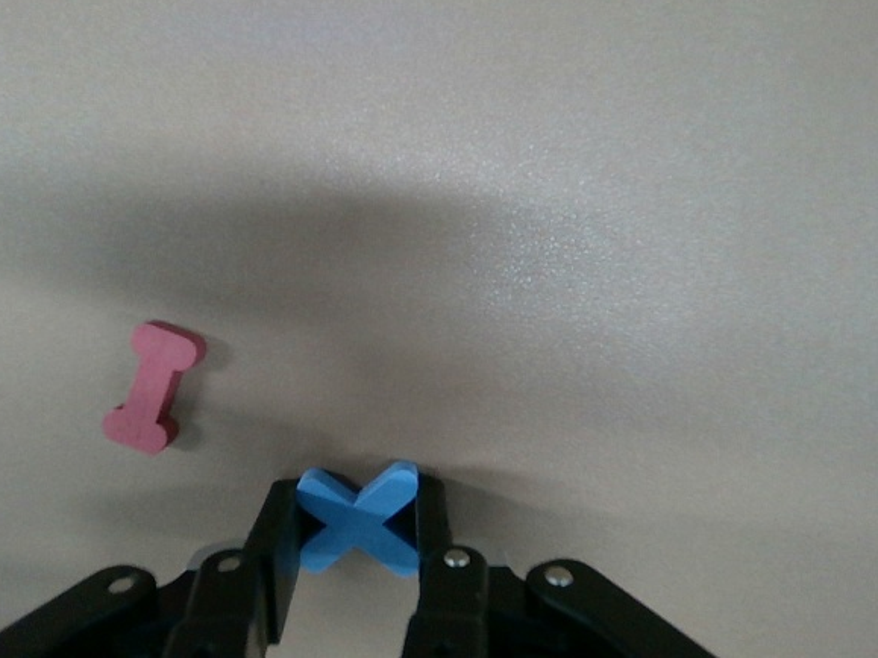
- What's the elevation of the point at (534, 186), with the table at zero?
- 0.0 cm.
